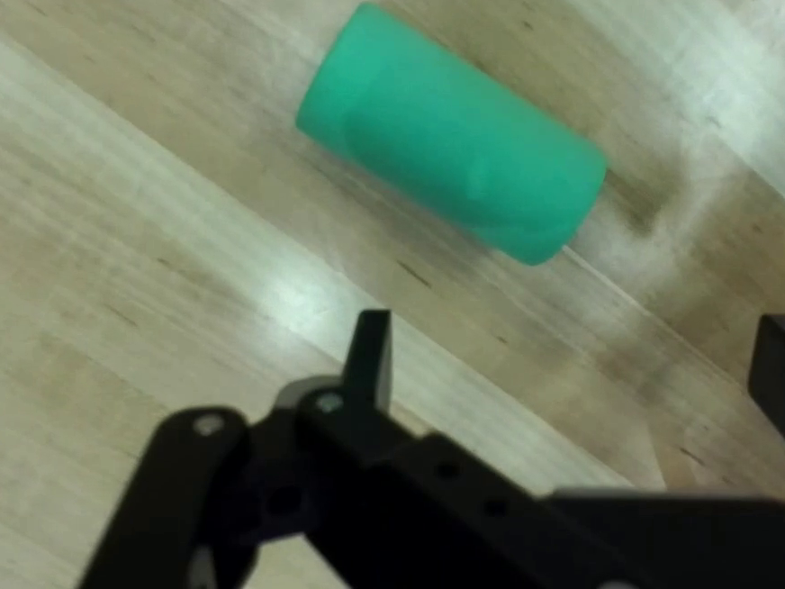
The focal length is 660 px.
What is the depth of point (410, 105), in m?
0.158
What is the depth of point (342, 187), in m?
0.203
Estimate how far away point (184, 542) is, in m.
0.082
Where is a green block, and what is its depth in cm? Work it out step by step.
Pixel: (453, 133)
Opposite edges: (324, 59), (582, 223)
Span in pixels = sqrt((582 - 324)**2 + (223 - 59)**2) = 306 px
Real span ~ 7.4 cm
Distance = focal length * real span / span in pixels = 660 * 7.4 / 306 = 16.0 cm
